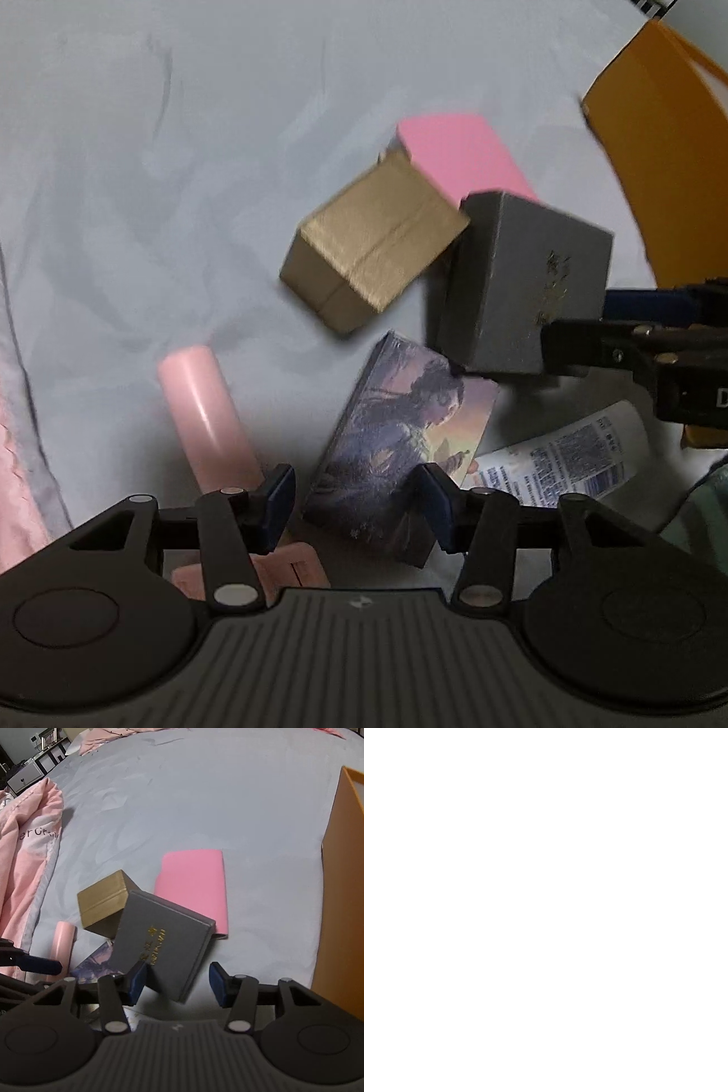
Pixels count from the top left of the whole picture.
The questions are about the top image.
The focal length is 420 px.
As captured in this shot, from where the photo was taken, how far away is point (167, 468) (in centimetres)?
14.3

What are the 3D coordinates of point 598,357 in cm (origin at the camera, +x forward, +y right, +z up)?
(12.8, 8.0, 0.3)

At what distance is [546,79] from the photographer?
0.807ft

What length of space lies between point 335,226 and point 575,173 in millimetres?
194

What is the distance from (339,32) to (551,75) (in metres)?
0.17

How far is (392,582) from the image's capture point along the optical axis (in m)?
0.15

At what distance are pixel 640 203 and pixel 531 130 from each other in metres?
0.09

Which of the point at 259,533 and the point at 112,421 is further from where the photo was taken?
the point at 112,421

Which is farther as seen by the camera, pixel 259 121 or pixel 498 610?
pixel 259 121

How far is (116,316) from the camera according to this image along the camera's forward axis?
150mm

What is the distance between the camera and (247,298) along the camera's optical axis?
16.4 cm

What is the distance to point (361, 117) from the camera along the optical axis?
197 mm

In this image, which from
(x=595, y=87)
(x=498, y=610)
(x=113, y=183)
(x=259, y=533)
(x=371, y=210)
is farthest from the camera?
(x=595, y=87)

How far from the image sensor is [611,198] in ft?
0.76

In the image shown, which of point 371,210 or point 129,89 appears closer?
point 371,210

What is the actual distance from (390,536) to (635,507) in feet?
0.50

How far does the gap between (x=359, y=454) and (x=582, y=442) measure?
12.0 cm

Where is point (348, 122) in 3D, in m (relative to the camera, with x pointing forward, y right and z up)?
(0.194, -0.008, 0.128)

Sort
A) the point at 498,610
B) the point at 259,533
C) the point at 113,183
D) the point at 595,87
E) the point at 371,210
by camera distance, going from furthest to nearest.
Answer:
the point at 595,87
the point at 113,183
the point at 371,210
the point at 259,533
the point at 498,610

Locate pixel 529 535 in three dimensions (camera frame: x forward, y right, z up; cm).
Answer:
(8.7, 3.9, -4.0)

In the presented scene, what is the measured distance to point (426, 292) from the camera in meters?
0.18

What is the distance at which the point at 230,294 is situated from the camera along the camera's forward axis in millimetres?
163

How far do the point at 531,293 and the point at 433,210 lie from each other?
0.149 feet
